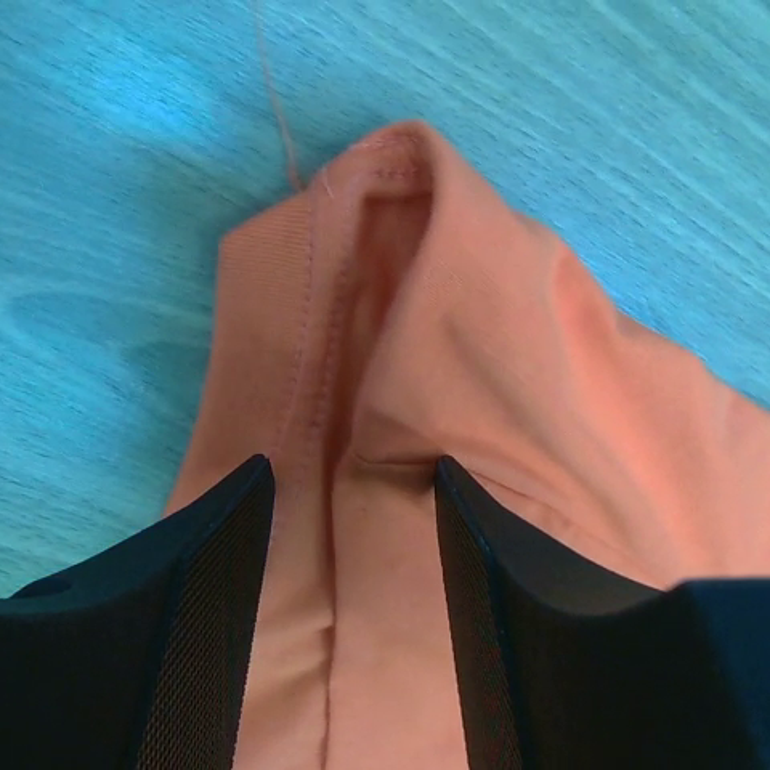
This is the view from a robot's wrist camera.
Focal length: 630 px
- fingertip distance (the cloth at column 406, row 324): 3 cm
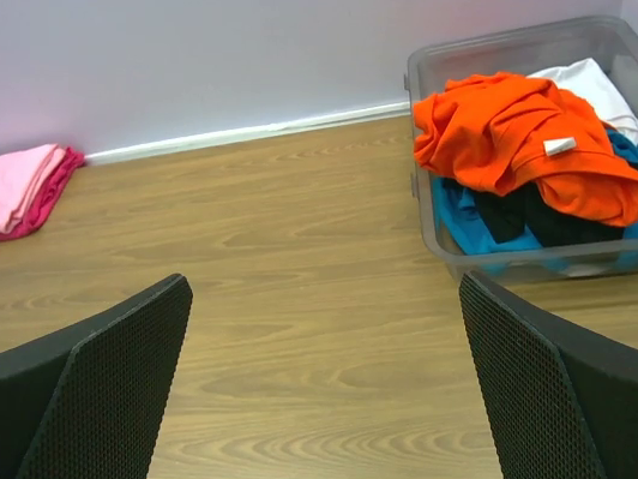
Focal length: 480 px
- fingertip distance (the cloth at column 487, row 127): 38 cm
